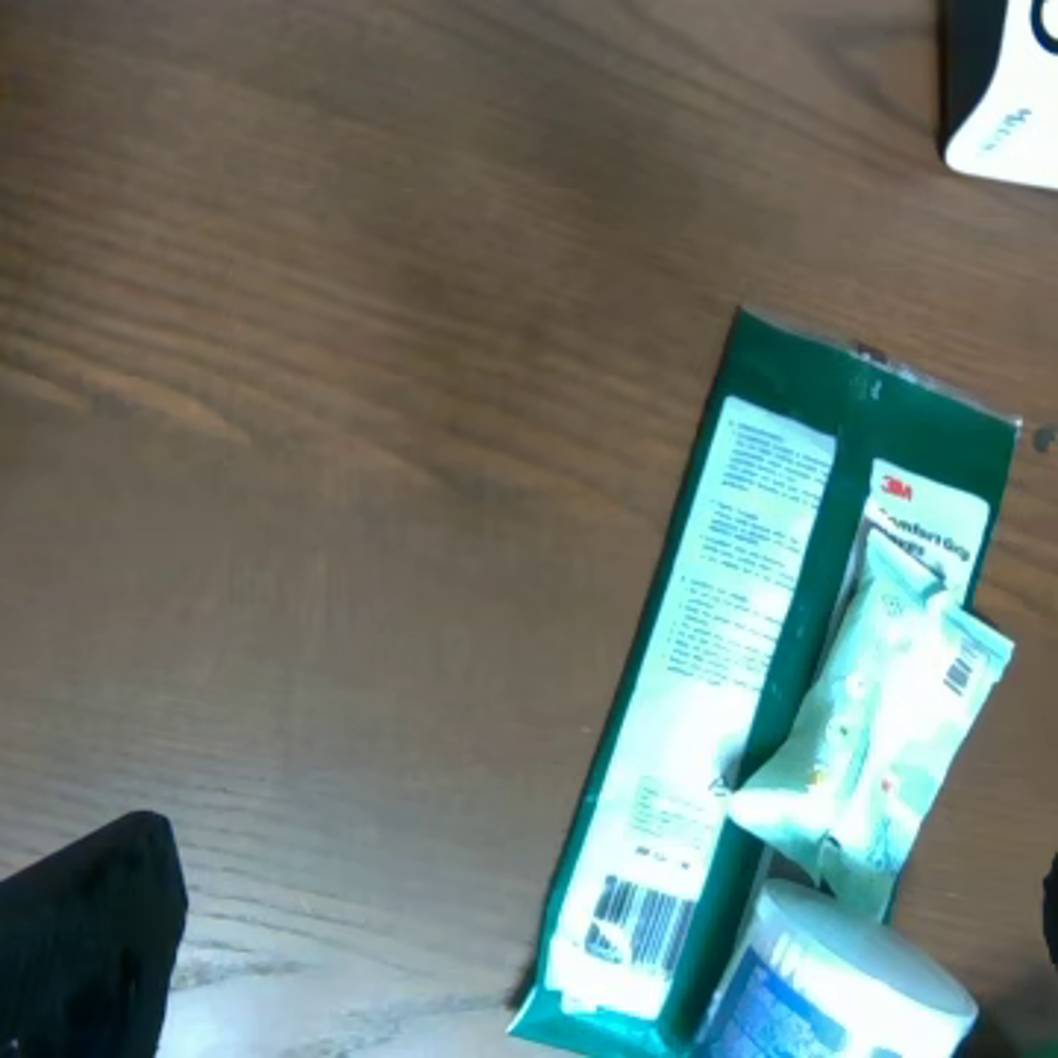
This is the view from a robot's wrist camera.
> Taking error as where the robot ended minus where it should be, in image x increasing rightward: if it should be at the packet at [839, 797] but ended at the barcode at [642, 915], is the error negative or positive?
Negative
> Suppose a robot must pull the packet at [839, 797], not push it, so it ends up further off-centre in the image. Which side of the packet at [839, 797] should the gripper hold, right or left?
Right
